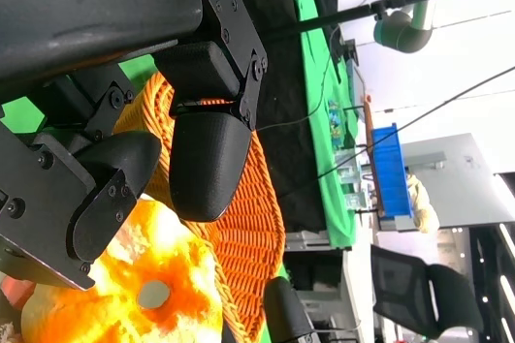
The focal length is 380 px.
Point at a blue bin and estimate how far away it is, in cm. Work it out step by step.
Position in the image: (386, 152)
Opposite edges: (383, 128), (398, 216)
Size in the image = sqrt((398 - 383)^2 + (216 - 128)^2) = 89 px
True size ≈ 26.1 cm
Depth = focal length * true size / size in the image = 380 * 26.1 / 89 = 111.4 cm
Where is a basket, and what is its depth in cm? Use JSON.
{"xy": [246, 238], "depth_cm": 51.0}
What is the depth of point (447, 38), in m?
1.858
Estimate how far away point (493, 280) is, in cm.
429.9
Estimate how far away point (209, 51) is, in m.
0.111
